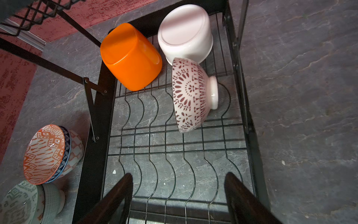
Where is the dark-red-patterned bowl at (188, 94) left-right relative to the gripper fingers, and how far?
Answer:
Right by 0.017 metres
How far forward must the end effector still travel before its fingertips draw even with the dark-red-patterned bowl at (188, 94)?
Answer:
0.084 metres
